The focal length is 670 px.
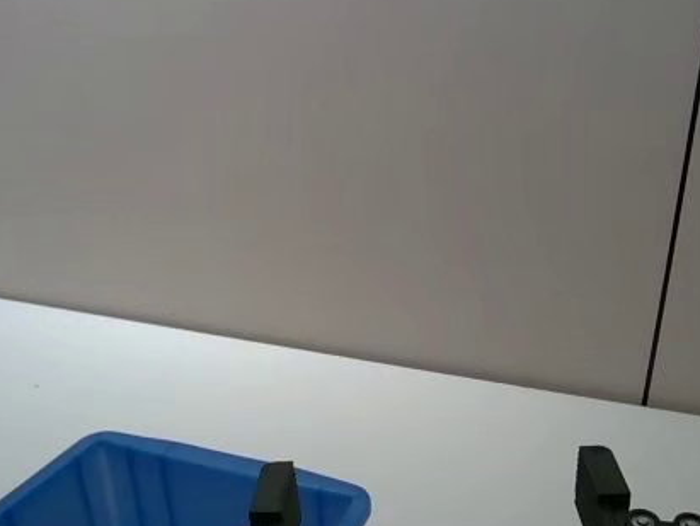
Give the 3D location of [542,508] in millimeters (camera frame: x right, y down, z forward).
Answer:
(129, 164, 429)

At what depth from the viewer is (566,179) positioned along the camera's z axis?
1.672 ft

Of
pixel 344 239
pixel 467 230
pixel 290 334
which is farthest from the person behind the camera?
pixel 290 334

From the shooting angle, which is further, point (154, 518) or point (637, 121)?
point (637, 121)

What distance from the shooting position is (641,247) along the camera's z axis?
503 mm

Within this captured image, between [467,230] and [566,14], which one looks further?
[467,230]

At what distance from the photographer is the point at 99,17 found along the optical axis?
0.611m

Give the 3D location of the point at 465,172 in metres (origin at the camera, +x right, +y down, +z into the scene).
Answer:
(0.094, -0.072, 0.539)

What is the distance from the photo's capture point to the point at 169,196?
652mm

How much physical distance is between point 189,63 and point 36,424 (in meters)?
0.321

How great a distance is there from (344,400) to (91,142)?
1.129 ft

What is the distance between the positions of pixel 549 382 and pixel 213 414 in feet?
0.936

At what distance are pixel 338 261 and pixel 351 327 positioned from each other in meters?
0.066

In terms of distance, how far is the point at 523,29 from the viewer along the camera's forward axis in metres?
0.490

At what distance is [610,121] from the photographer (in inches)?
19.05

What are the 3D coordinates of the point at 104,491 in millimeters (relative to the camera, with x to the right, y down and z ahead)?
(-144, 135, 403)

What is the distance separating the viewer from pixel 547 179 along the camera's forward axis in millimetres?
515

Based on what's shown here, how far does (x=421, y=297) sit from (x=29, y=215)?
41.8 centimetres

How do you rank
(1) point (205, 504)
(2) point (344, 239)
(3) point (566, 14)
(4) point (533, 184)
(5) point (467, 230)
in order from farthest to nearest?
(2) point (344, 239) → (5) point (467, 230) → (4) point (533, 184) → (3) point (566, 14) → (1) point (205, 504)

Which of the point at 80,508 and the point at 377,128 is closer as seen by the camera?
the point at 80,508

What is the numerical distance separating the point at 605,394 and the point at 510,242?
0.157 metres

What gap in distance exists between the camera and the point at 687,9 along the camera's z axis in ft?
1.449

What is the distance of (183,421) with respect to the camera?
54.3 cm
